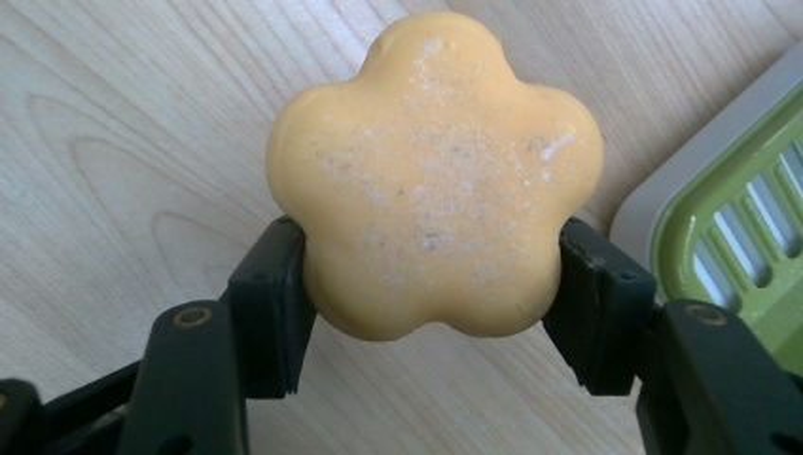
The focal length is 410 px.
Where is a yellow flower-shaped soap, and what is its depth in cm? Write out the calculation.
Location: (436, 156)
Edges: (303, 92), (554, 291)
Apparent span = √((554 - 303)² + (291 - 92)²) = 320 px
Physical span ≈ 6.0 cm
Distance = focal length · physical span / apparent span = 410 · 6.0 / 320 = 7.7 cm
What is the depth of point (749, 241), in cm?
15.5
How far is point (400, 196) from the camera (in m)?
0.07
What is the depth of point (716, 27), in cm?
15.1
